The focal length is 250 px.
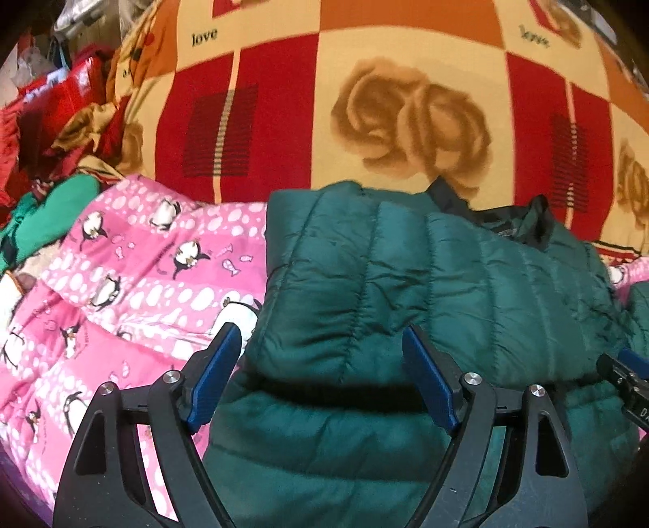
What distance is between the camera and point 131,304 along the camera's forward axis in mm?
198

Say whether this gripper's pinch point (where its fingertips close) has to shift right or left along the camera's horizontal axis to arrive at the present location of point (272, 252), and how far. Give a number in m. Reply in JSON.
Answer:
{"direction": "left", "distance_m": 0.035}

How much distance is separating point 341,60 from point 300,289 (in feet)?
0.943

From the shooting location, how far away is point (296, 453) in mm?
105

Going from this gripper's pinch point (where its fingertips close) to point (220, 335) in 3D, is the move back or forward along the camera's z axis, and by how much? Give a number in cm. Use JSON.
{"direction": "back", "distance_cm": 3.1}

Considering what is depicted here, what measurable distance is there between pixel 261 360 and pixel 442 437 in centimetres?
11.4

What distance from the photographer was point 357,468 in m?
0.098

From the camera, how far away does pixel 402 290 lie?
0.151m

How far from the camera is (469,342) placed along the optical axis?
124 mm

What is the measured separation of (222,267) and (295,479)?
0.623ft

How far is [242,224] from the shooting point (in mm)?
270

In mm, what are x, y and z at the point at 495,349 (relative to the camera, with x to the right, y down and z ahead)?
(106, 50, 120)

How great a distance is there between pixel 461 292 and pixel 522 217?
0.187 metres

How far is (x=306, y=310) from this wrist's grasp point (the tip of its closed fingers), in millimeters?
17

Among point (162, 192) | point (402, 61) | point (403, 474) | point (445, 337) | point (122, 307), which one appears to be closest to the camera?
point (403, 474)

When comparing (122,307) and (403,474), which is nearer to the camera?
(403,474)

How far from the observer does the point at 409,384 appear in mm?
118

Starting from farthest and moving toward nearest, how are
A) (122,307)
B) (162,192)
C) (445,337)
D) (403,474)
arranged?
(162,192)
(122,307)
(445,337)
(403,474)

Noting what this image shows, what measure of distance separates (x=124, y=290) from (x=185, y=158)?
0.215 meters

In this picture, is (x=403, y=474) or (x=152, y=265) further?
(x=152, y=265)

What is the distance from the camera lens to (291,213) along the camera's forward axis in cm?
19.6

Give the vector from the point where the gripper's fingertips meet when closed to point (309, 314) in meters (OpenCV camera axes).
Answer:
(-0.006, -0.008, 0.009)

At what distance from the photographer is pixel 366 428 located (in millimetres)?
113

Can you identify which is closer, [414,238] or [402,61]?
[414,238]

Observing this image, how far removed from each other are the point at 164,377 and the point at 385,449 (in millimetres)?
112

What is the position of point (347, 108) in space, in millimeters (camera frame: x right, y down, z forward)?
(31, -188, 255)

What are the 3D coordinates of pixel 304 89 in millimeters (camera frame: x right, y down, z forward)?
(-22, -225, 260)
